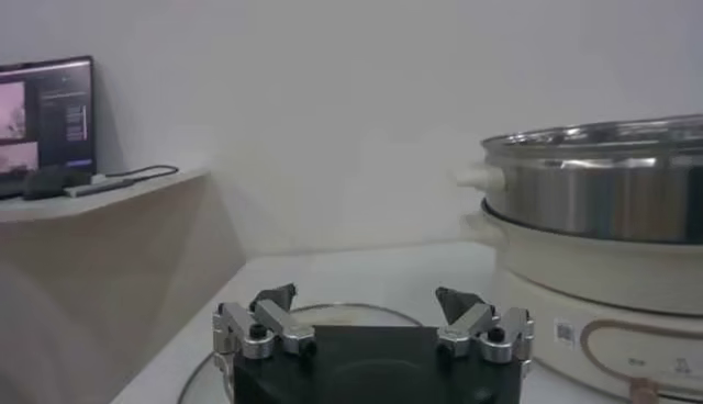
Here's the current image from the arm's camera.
**How far from the camera would you say point (502, 115) is (cm)? Roughly is fine.**
approximately 68 centimeters

**Which is the far one, point (603, 195) or point (138, 122)?**
point (138, 122)

**Depth difference? point (168, 215) vs. point (690, 200). Measure in cm. Roughly is fine.**
approximately 55 centimeters

